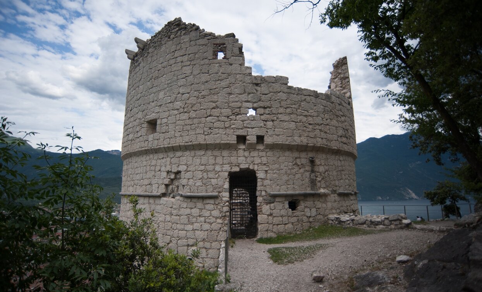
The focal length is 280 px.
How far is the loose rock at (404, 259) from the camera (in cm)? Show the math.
Edges: (395, 259), (411, 258)
Real size ≈ 26.2 cm
Apparent size = √((411 - 395)² + (259 - 258)²) = 16 px
Depth = focal length × real size / apparent size = 280 × 26.2 / 16 = 458.5 cm
